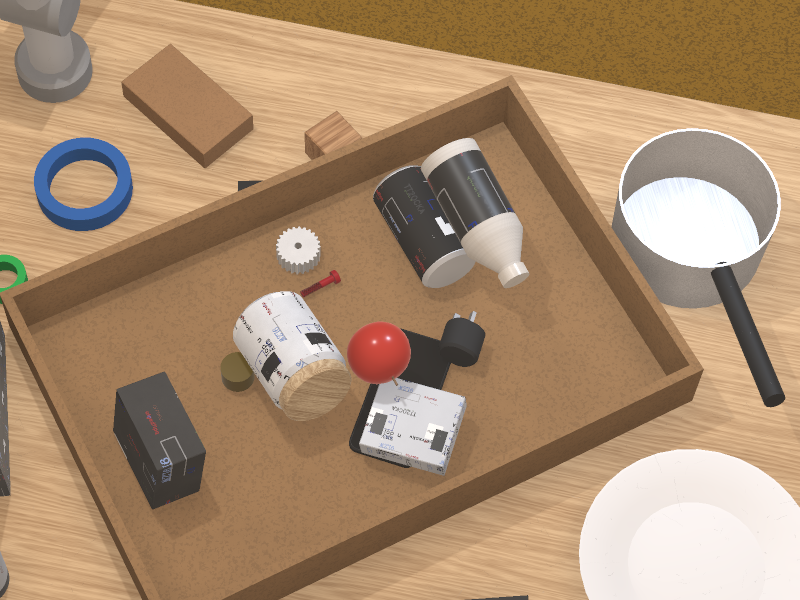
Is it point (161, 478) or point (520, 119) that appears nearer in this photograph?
point (161, 478)

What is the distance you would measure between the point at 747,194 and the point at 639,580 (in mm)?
459

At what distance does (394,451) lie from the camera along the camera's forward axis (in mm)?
2030

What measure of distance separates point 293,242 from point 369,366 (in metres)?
0.21

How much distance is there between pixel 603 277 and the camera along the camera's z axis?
2.17 meters

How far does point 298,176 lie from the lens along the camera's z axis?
2.14 metres

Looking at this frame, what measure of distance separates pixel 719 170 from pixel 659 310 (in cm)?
21.7

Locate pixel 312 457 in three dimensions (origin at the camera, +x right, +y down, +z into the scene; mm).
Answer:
(-89, 161, 2066)

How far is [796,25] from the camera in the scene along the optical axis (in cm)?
224.0

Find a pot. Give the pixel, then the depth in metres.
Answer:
(702,224), 2.208 metres

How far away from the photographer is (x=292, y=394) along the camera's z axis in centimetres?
199.9

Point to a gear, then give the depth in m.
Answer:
(298, 250), 2.156 m

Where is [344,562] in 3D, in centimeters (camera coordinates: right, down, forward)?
(-5.5, 26.0, 200.1)

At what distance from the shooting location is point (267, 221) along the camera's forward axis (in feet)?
7.19

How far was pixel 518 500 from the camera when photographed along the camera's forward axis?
2.05 m

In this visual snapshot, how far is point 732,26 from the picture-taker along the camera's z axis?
2.27 meters

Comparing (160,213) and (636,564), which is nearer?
(636,564)

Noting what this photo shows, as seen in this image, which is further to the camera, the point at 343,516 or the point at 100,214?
the point at 100,214

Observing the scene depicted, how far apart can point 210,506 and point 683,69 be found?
0.77 metres
